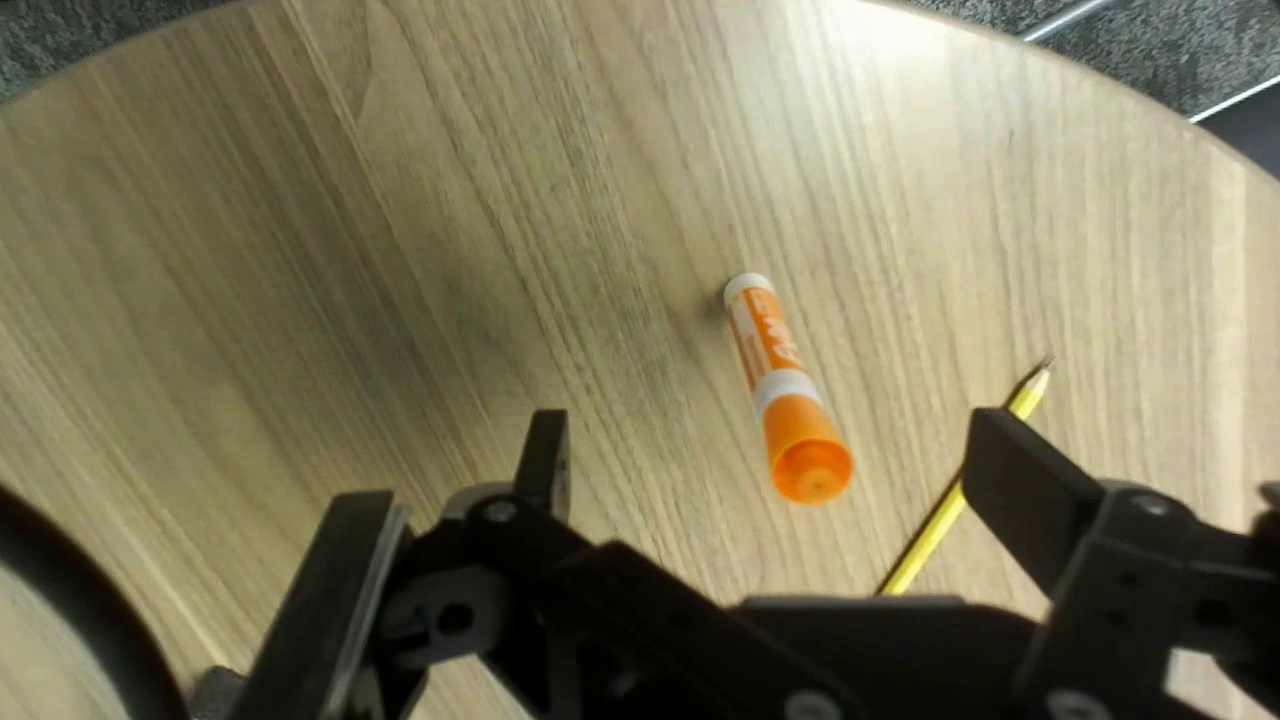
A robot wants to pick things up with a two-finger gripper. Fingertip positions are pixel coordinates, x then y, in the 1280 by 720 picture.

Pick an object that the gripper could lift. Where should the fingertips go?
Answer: [[719, 485], [863, 325]]

